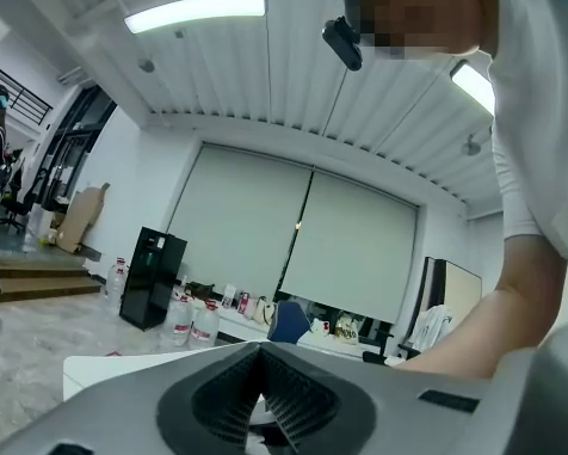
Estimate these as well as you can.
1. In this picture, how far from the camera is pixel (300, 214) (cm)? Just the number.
258.3
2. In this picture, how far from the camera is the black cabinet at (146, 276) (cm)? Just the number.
150.7
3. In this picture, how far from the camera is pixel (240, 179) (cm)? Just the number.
264.2
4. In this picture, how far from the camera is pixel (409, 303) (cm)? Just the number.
224.7
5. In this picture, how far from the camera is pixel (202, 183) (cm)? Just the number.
259.1
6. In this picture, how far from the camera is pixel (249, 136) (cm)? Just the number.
248.5
